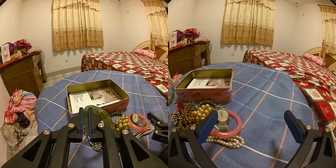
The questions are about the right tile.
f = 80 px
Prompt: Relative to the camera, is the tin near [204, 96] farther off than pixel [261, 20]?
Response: nope

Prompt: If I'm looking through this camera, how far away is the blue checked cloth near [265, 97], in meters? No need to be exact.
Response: 0.24

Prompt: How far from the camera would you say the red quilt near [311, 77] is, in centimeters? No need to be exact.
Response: 41

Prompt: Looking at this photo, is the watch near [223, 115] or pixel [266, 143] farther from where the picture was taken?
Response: watch near [223, 115]

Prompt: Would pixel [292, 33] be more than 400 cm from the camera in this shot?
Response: nope

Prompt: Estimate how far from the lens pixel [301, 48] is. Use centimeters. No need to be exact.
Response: 206

